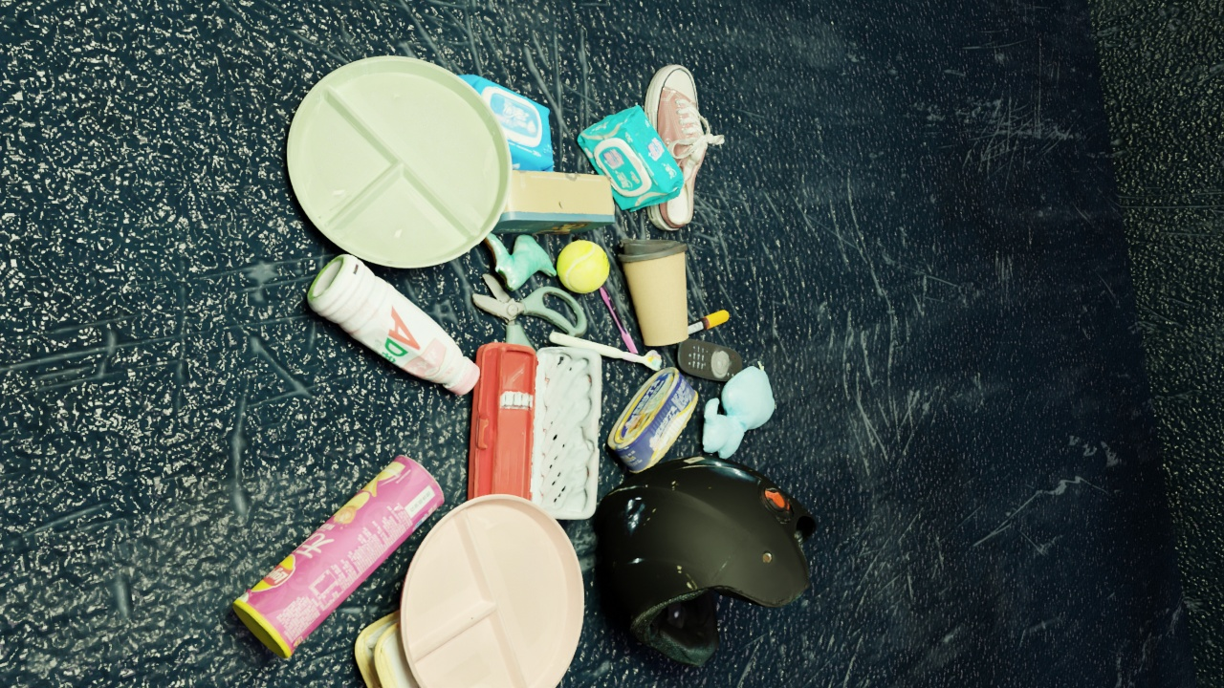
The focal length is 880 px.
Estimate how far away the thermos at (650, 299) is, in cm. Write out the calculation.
Opposite edges: (652, 239), (655, 346)
True size across the view ≈ 14.2 cm
Apparent size = √((655 − 652)² + (346 − 239)²) = 107 px
Depth = focal length × true size / apparent size = 880 × 14.2 / 107 = 116.8 cm
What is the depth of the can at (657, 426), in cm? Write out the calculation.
Opposite edges: (685, 378), (621, 460)
True size across the view ≈ 13.6 cm
Apparent size = √((685 − 621)² + (460 − 378)²) = 104 px
Depth = focal length × true size / apparent size = 880 × 13.6 / 104 = 115.1 cm
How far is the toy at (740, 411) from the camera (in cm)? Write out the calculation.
Opposite edges: (702, 445), (769, 380)
True size across the view ≈ 13.5 cm
Apparent size = √((769 − 702)² + (445 − 380)²) = 93 px
Depth = focal length × true size / apparent size = 880 × 13.5 / 93 = 127.7 cm
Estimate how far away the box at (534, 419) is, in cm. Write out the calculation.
Opposite edges: (558, 347), (558, 519)
True size across the view ≈ 19.9 cm
Apparent size = 519 − 347 = 172 px
Depth = focal length × true size / apparent size = 880 × 19.9 / 172 = 101.8 cm
